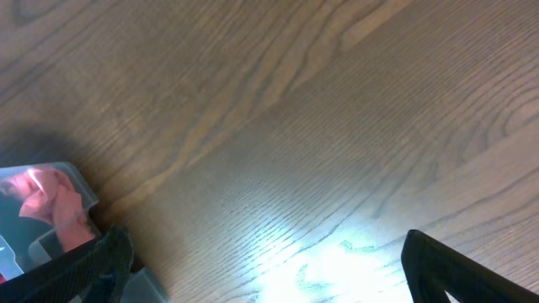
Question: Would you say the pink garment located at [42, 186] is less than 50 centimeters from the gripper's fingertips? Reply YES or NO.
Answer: YES.

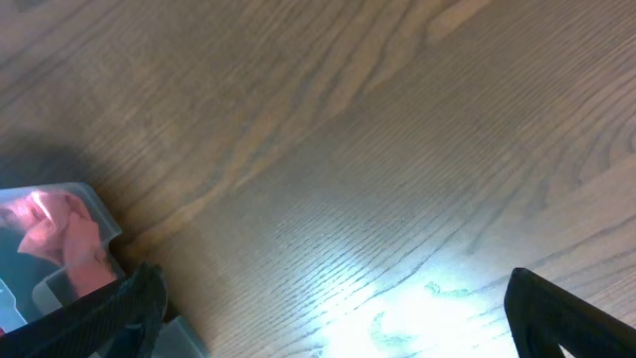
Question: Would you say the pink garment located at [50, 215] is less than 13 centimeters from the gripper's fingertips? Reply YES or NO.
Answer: NO.

